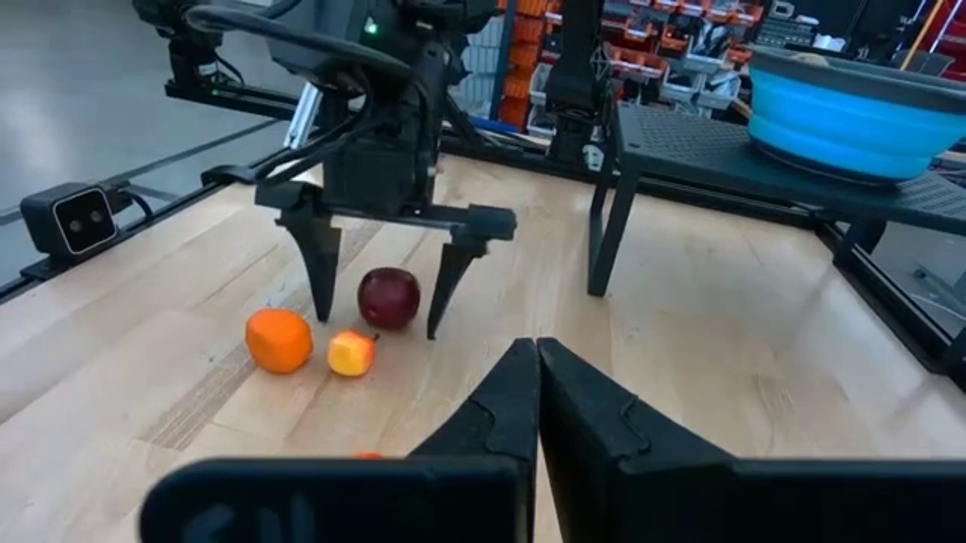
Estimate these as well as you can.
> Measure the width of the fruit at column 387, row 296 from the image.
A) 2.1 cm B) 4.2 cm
B
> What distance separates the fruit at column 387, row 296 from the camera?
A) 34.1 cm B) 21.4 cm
A
